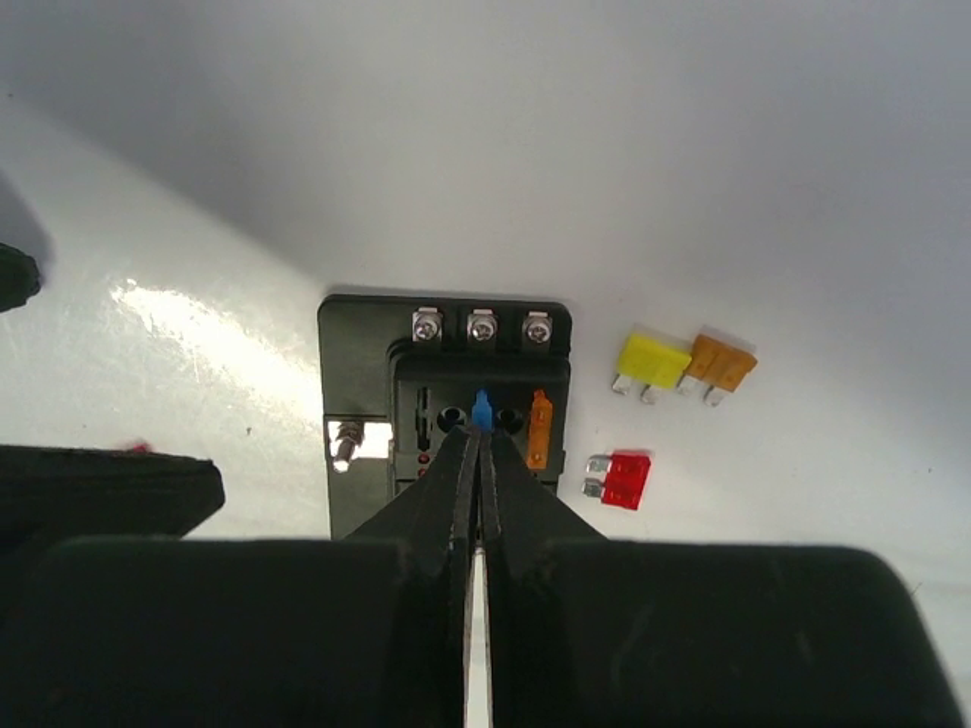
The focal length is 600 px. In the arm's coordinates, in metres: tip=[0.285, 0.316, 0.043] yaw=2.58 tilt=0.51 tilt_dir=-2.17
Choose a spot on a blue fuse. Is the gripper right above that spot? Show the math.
Blue fuse: at (480, 410)
Spot straight below the gripper: (468, 416)
Error right in the picture ≈ 0.003 m
Error up in the picture ≈ 0.004 m
Picture right, in the arm's axes = (cos(yaw), sin(yaw)) = (cos(2.58), sin(2.58)) = (-0.846, 0.533)
Picture up, in the arm's axes = (-sin(yaw), cos(yaw)) = (-0.533, -0.846)
Move = error right * picture right + error up * picture up = 0.003 * (-0.846, 0.533) + 0.004 * (-0.533, -0.846) = (-0.005, -0.002) m
Target = tip + move = (0.285, 0.316) + (-0.005, -0.002) = (0.280, 0.314) m
Distance to move = sqrt((-0.005)^2 + (-0.002)^2) = 0.005 m
Lined up (within 0.02 m)? 0.005 < 0.02, so yes
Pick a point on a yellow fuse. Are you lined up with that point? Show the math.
Yellow fuse: at (648, 363)
Spot straight below the gripper: (468, 416)
Error right in the picture ≈ 0.051 m
Error up in the picture ≈ 0.009 m
Picture right, in the arm's axes = (cos(yaw), sin(yaw)) = (cos(2.58), sin(2.58)) = (-0.846, 0.533)
Picture up, in the arm's axes = (-sin(yaw), cos(yaw)) = (-0.533, -0.846)
Move = error right * picture right + error up * picture up = 0.051 * (-0.846, 0.533) + 0.009 * (-0.533, -0.846) = (-0.048, 0.020) m
Target = tip + move = (0.285, 0.316) + (-0.048, 0.020) = (0.237, 0.336) m
Distance to move = sqrt((-0.048)^2 + 0.020^2) = 0.052 m
Lined up (within 0.02 m)? 0.052 >= 0.02, so no
